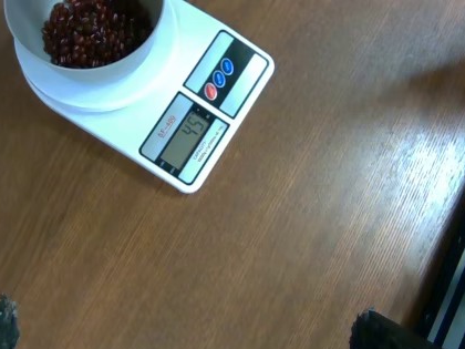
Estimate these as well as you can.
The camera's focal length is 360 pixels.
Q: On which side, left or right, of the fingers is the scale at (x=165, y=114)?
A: The scale at (x=165, y=114) lies to the gripper's left.
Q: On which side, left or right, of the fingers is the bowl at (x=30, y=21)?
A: The bowl at (x=30, y=21) lies to the gripper's left.
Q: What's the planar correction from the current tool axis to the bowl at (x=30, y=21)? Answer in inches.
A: In the gripper frame, pointing the fingers straight at the bowl at (x=30, y=21) calls for a shift of 5.1 in left and 3.0 in up.
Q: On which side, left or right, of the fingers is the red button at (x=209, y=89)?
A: The red button at (x=209, y=89) lies to the gripper's right.
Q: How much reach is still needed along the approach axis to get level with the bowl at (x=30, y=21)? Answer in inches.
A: The forward offset of the bowl at (x=30, y=21) from the gripper's fingertips along the gripper's axis is 9.9 in.
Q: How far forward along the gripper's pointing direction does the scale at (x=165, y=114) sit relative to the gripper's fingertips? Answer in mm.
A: Projected onto the approach axis, the distance from the fingertips to the scale at (x=165, y=114) comes to 251 mm.
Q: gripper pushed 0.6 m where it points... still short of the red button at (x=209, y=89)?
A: no
